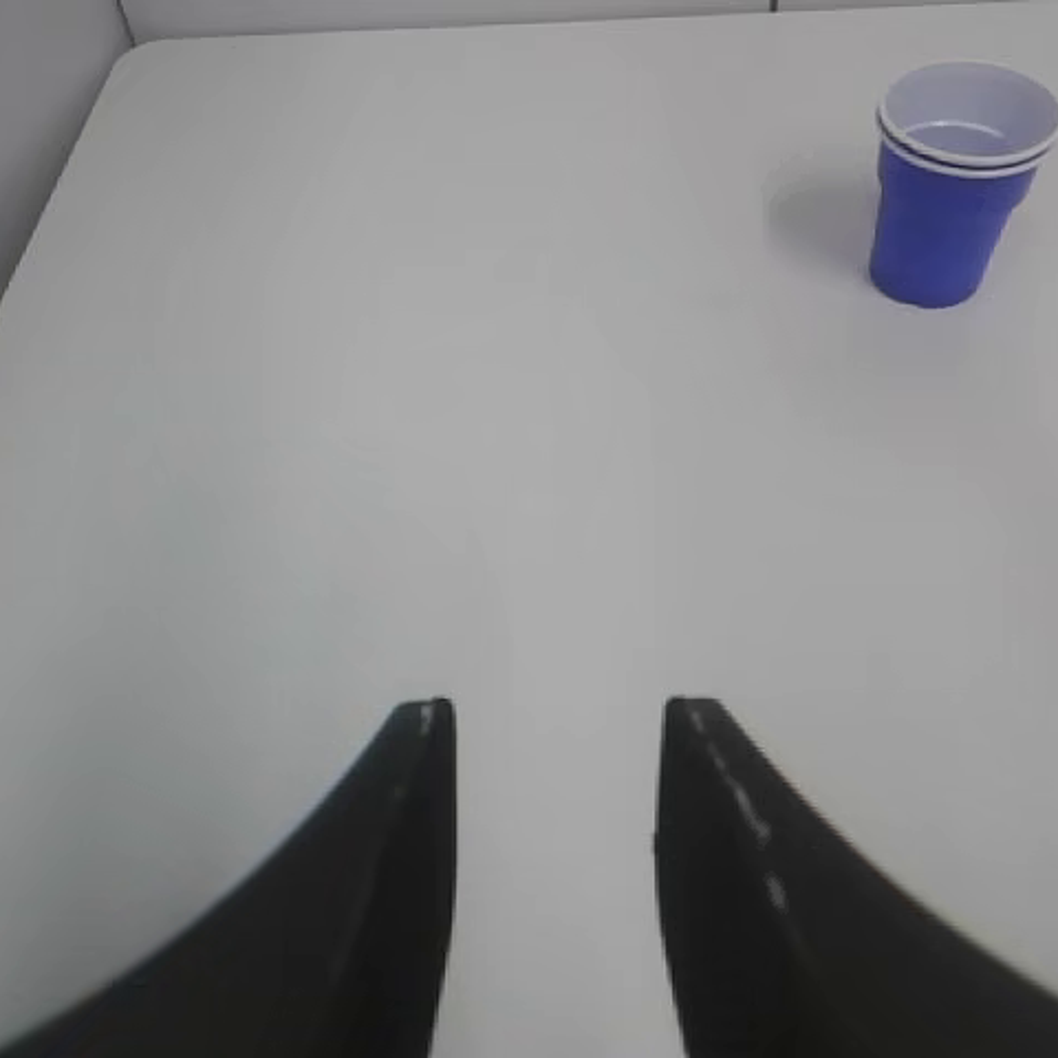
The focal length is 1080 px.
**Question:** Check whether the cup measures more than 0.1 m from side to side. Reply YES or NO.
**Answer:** NO.

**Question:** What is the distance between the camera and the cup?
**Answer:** It's 0.48 m away.

